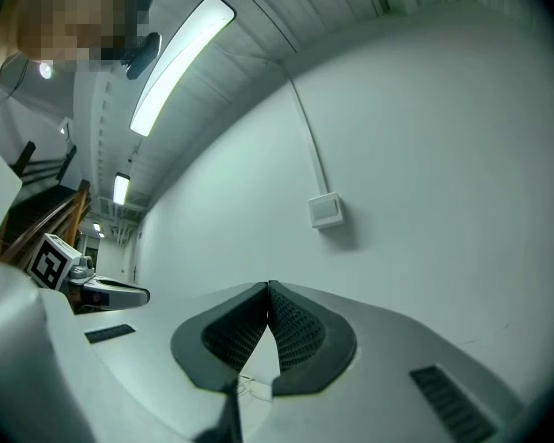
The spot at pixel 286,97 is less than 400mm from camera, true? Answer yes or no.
No
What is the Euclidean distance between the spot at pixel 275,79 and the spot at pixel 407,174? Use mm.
1026mm
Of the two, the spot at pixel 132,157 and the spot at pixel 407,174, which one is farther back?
The spot at pixel 132,157
